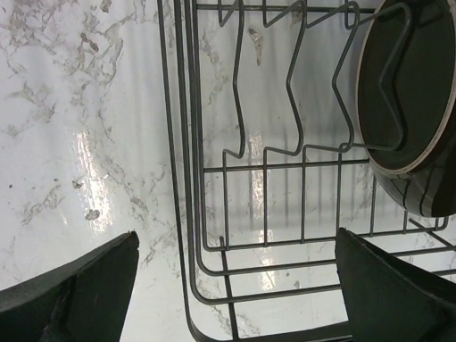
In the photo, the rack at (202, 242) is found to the left of the gripper.
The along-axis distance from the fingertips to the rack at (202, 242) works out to 72 mm.
